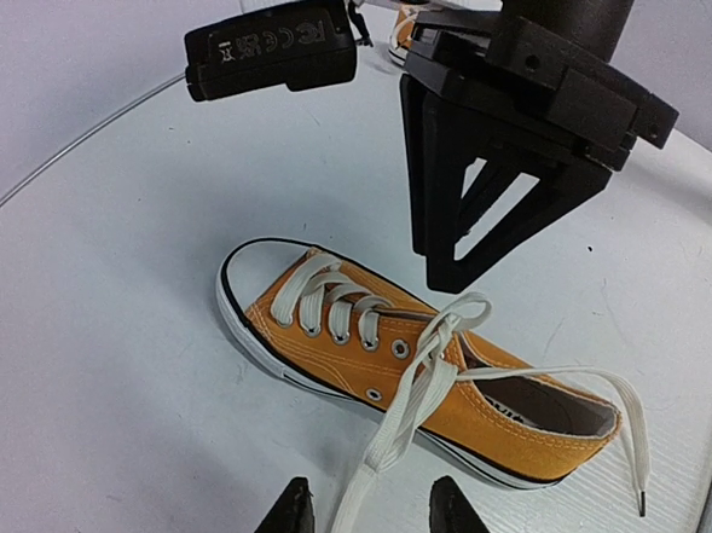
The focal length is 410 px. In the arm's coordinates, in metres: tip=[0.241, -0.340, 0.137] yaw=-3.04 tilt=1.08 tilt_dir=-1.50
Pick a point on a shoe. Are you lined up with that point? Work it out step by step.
Shoe: at (318, 319)
Spot straight below the gripper: (363, 521)
Offset right in the image: about -0.027 m
Offset up in the image: about 0.099 m
Image right, in the arm's axes = (cos(yaw), sin(yaw)) = (cos(-3.04), sin(-3.04)) = (-0.995, -0.101)
Image up, in the arm's axes = (-sin(yaw), cos(yaw)) = (0.101, -0.995)
Move = offset right * image right + offset up * image up = -0.027 * (-0.995, -0.101) + 0.099 * (0.101, -0.995) = (0.037, -0.096) m
Goal = tip + move = (0.241, -0.340) + (0.037, -0.096) = (0.278, -0.436) m
Distance to move = sqrt(0.037^2 + (-0.096)^2) = 0.103 m
Lined up (within 0.02 m)? 0.103 >= 0.02, so no
